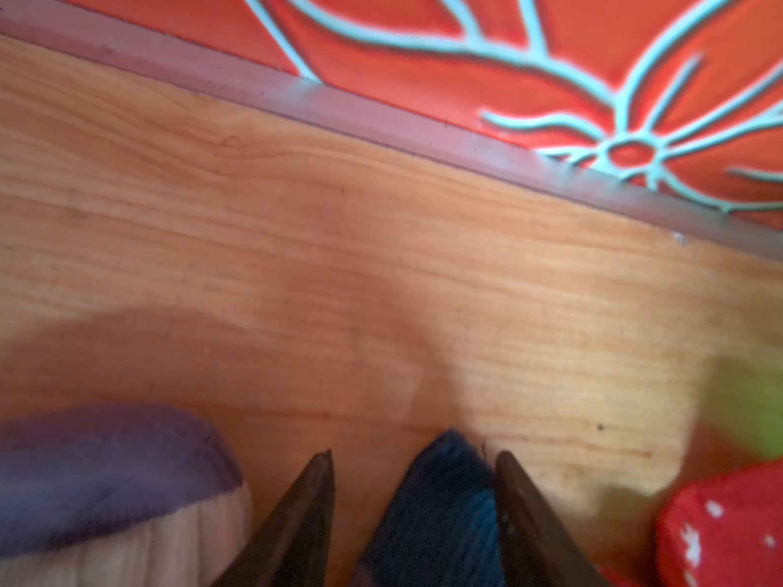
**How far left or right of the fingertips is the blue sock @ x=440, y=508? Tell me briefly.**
Best guess: 0.010 metres to the right.

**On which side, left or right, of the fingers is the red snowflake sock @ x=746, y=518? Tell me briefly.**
The red snowflake sock @ x=746, y=518? right.

